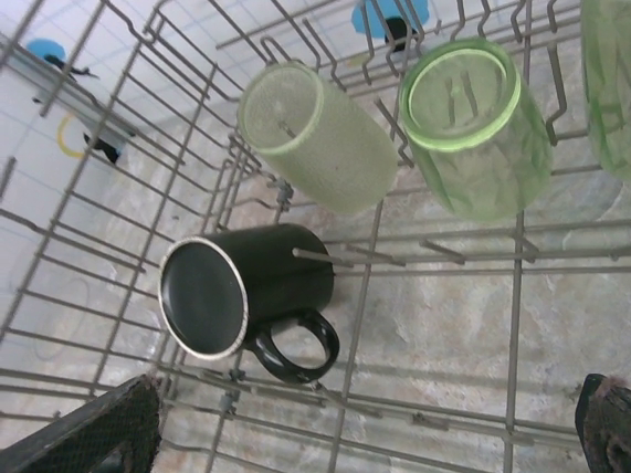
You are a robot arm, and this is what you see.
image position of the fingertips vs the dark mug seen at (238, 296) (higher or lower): lower
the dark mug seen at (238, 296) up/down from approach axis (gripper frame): down 70 mm
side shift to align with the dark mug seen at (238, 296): left 76 mm
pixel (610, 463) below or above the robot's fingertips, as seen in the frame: below
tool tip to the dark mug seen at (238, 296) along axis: 147 mm
